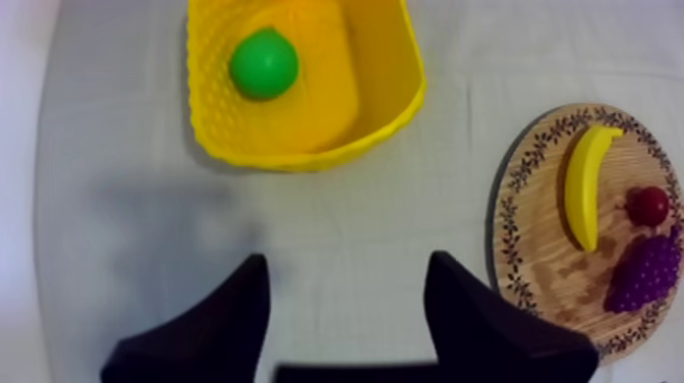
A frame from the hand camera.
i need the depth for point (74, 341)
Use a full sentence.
The estimated depth of point (74, 341) from the camera is 37.2cm.
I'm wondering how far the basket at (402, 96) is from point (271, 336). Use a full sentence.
The straight-line distance between point (271, 336) and the basket at (402, 96) is 27.0cm.
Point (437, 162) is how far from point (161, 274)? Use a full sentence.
The segment joining point (161, 274) and point (437, 162) has a length of 32.2cm.
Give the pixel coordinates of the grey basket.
I don't see the grey basket anywhere in the frame.
